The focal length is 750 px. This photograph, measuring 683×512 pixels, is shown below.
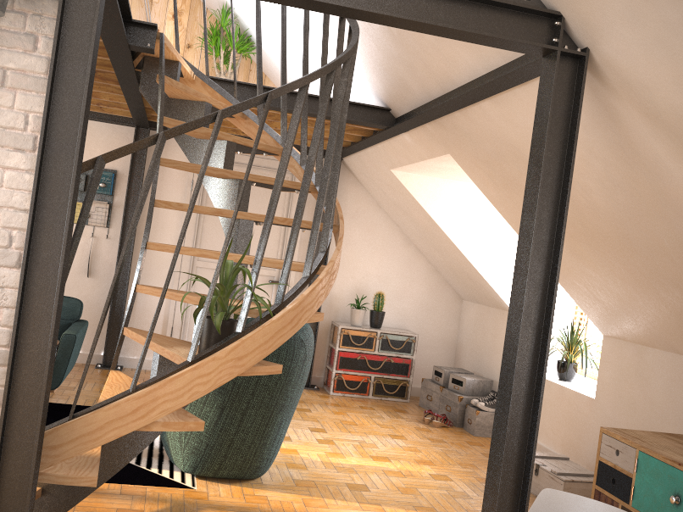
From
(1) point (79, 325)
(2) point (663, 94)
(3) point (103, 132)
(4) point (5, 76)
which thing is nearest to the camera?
(4) point (5, 76)

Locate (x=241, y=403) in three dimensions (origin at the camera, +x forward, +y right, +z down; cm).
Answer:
(428, -57, 84)

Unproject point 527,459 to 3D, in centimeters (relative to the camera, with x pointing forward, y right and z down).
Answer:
(310, 76, 83)

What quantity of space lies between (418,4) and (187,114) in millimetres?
2005

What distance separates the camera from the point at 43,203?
2678mm

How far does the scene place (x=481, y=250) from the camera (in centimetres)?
681

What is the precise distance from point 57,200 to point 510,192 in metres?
3.02

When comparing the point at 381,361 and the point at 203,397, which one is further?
the point at 381,361

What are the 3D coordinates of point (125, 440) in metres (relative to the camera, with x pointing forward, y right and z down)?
(3.41, -0.98, 0.84)

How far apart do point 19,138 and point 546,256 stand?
82.6 inches

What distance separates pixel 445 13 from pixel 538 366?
1482 millimetres

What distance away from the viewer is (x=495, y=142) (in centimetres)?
445

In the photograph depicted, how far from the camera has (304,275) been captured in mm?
3596

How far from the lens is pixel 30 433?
2697mm

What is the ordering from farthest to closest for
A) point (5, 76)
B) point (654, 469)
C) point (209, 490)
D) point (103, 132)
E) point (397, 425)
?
point (103, 132), point (397, 425), point (209, 490), point (654, 469), point (5, 76)

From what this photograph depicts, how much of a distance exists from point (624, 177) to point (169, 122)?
7.76 feet

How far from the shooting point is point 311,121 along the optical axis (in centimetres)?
599

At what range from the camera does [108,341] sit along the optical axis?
7.26 meters

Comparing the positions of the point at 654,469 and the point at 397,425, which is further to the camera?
the point at 397,425

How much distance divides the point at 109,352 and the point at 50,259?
482 cm

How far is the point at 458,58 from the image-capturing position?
401cm

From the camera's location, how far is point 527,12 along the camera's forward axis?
3041 millimetres

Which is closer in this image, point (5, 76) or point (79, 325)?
point (5, 76)
